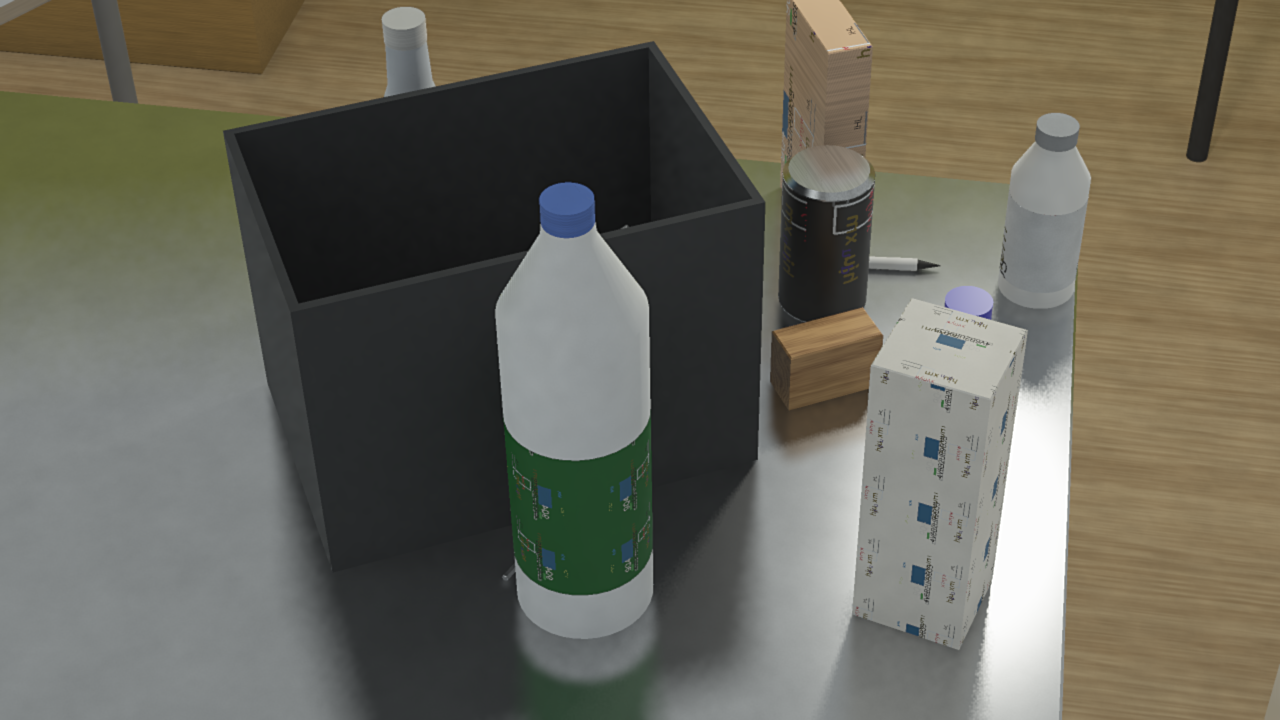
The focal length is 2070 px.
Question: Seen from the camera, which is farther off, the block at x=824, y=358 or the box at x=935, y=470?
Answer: The block

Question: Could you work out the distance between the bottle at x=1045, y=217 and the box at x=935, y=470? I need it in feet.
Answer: 1.1 ft

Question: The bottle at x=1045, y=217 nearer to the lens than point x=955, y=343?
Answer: No

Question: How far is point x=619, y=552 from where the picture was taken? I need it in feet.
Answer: 4.1 ft

